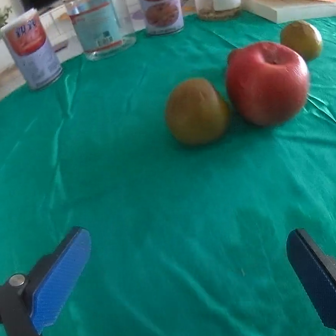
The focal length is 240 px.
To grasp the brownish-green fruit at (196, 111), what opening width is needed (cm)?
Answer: 4.4 centimeters
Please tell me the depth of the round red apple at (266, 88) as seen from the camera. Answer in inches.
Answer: 6.0 inches
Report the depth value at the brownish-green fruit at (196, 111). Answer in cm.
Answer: 15.8 centimeters
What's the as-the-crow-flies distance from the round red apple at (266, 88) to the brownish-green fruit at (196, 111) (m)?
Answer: 0.051 meters
